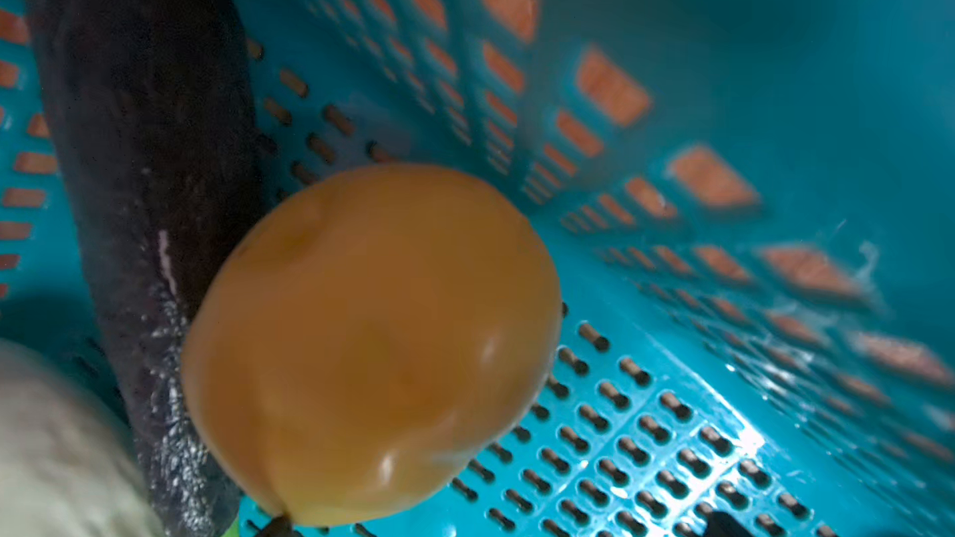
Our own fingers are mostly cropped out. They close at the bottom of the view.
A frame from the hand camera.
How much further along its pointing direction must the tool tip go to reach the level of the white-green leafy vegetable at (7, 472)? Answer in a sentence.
The approach-axis offset between the TCP and the white-green leafy vegetable at (7, 472) is 2.1 centimeters.
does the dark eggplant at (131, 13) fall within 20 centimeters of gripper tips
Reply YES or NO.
YES.
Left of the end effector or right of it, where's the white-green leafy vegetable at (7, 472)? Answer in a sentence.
Relative to the gripper, the white-green leafy vegetable at (7, 472) is on the left.
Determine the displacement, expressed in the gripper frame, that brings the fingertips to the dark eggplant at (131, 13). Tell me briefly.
Shift 7.0 centimeters left, 9.1 centimeters up and 3.8 centimeters forward.
